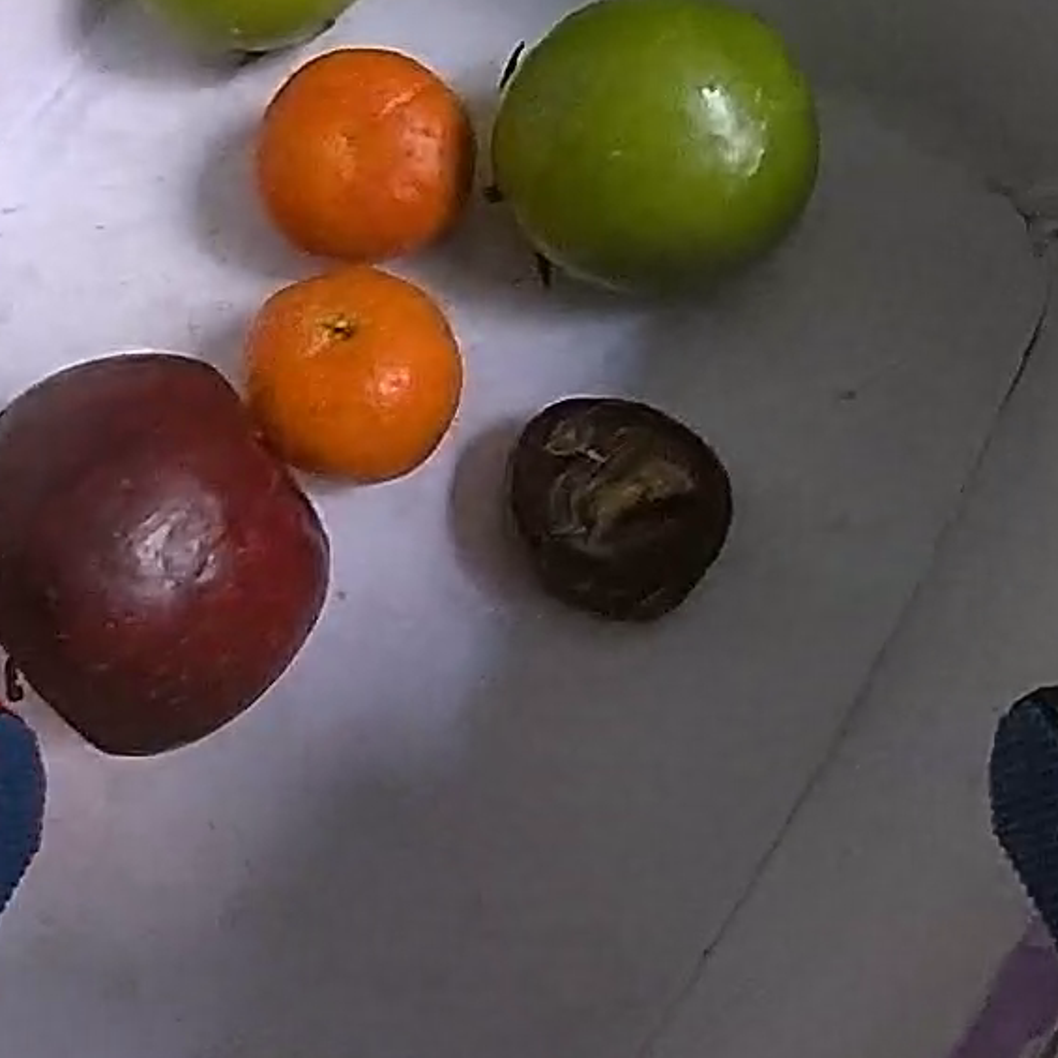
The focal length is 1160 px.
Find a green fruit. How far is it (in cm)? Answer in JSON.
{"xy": [656, 137], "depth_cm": 19.8}
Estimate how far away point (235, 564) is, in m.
0.18
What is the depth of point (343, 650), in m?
0.21
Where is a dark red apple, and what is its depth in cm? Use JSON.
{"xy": [145, 560], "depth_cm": 17.2}
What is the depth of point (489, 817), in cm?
20.2
